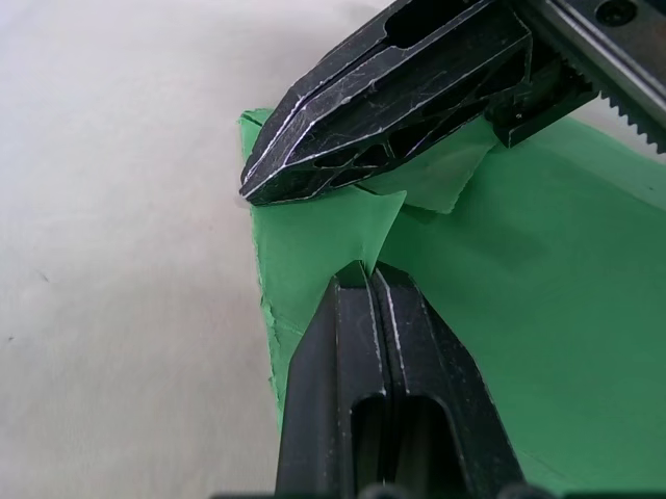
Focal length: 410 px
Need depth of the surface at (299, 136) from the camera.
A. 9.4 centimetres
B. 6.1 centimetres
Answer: A. 9.4 centimetres
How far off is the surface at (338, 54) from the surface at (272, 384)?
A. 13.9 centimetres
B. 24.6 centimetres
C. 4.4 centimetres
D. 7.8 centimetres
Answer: D. 7.8 centimetres
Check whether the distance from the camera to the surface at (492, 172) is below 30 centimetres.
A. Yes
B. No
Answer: A. Yes
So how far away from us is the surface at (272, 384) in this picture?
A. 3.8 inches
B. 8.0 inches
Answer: A. 3.8 inches
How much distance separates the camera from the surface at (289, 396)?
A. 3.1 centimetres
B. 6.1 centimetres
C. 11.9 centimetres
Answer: B. 6.1 centimetres
